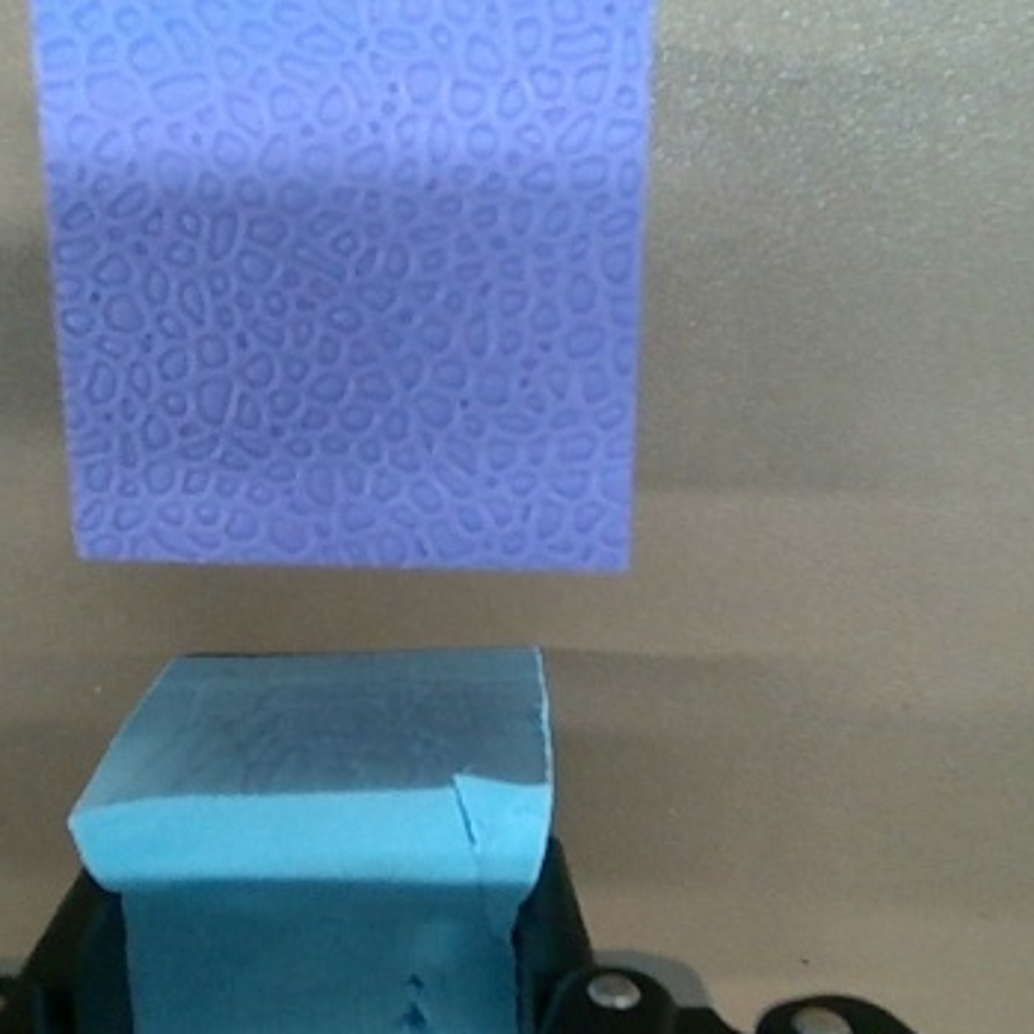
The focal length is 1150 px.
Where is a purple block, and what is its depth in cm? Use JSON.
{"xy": [351, 188], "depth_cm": 11.0}
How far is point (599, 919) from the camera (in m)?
0.195
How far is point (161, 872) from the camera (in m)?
0.146
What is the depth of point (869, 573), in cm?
17.4
